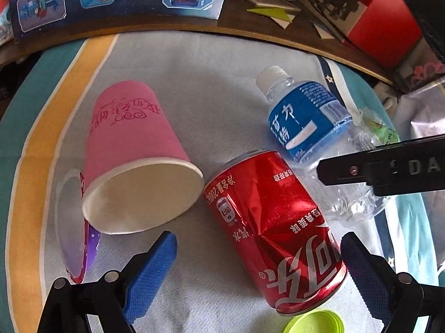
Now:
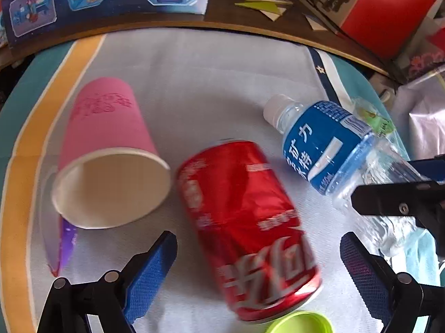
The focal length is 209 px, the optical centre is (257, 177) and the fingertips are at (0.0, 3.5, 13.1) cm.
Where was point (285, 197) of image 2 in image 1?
[309, 199]
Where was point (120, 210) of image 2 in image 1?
[148, 216]
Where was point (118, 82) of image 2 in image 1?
[143, 87]
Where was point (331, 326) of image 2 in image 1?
[342, 322]
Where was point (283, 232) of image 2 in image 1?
[312, 231]
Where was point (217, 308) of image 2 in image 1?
[242, 307]
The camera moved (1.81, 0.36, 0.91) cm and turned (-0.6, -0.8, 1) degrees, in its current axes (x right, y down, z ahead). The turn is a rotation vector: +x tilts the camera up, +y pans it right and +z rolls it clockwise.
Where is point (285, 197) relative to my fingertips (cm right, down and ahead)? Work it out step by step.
In image 1: (309, 199)
Lens distortion: small
Without the rotation = (309, 199) rotated by (0.6, 0.8, -1) degrees = (312, 196)
Shift in x = 312 - 285 = 27 px
Pixels from centre = 312 - 257 = 55 px
Depth = (focal length * move right - pixels from centre * move ahead) / shift = (209 * 1.81 - 55 * 0.91) / 27 = (378.29 - 50.05) / 27 = 328.24 / 27 = 12.2 cm
Right of the camera = (x - centre x) * depth / focal length = (285 - 257) * 12.2 / 209 = 1.6 cm
Down from the camera = (y - centre y) * depth / focal length = (197 - 177) * 12.2 / 209 = 1.2 cm
From the fingertips = (right, down, depth) - fingertips = (1.6, 1.2, 12.2) - (0.0, 3.5, 13.1) = (1.6, -2.3, -0.9) cm
Between the fingers? no
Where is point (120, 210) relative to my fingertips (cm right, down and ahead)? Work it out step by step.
In image 1: (148, 216)
Lens distortion: too large to triangulate
Depth ~ 11.7 cm
Right of the camera ~ -9.2 cm
Down from the camera ~ 2.2 cm
From the fingertips = (right, down, depth) - fingertips = (-9.2, 2.2, 11.7) - (0.0, 3.5, 13.1) = (-9.2, -1.3, -1.4) cm
Between the fingers? no
